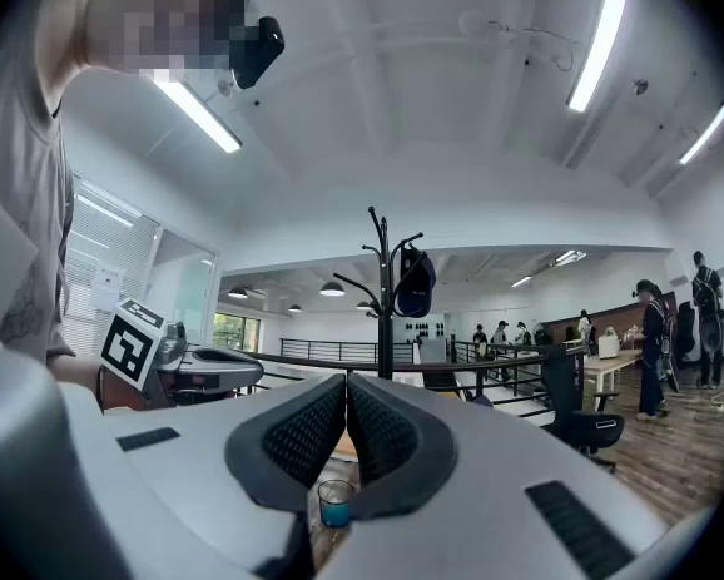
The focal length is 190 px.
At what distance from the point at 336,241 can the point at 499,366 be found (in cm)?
215.8

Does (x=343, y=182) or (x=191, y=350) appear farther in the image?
(x=343, y=182)

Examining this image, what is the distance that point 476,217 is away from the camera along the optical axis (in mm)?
1879

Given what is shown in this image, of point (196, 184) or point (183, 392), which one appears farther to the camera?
point (196, 184)

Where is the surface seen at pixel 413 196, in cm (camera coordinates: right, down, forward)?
(63.5, -112.3, 210.9)

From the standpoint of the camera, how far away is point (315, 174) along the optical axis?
258.9cm

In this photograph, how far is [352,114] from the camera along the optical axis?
1.790 meters

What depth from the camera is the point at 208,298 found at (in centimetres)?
226.4

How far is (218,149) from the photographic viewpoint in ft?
5.772

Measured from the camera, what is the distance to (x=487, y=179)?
1.959 metres

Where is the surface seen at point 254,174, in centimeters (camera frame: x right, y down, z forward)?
(-159.6, -174.6, 233.2)

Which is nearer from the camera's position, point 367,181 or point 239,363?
point 239,363

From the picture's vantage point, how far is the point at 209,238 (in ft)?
7.539

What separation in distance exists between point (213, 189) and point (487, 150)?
4.177 m

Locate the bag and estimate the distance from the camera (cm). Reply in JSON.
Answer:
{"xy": [413, 283], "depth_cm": 71.7}

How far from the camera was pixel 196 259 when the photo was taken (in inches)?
91.59

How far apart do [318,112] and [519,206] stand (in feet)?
8.632

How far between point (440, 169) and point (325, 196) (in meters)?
1.579
